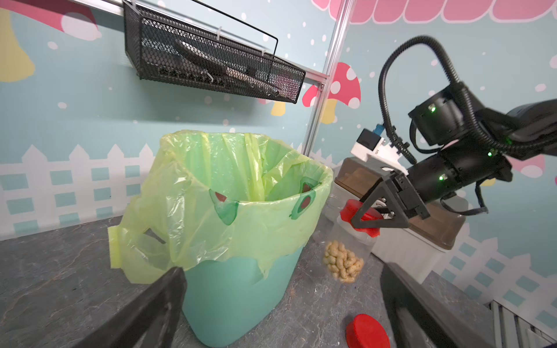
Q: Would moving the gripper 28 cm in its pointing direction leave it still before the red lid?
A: no
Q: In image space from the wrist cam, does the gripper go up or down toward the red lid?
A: down
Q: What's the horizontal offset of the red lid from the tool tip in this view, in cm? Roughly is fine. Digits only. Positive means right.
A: 15
